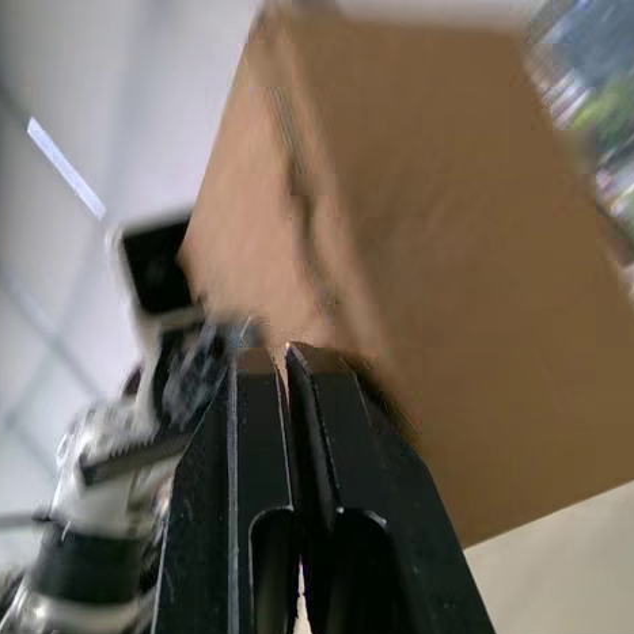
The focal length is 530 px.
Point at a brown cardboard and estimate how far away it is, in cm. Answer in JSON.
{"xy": [394, 209], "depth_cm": 9.5}
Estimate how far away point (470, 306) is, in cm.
9.4
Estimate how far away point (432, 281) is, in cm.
9.3
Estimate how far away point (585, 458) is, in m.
0.095
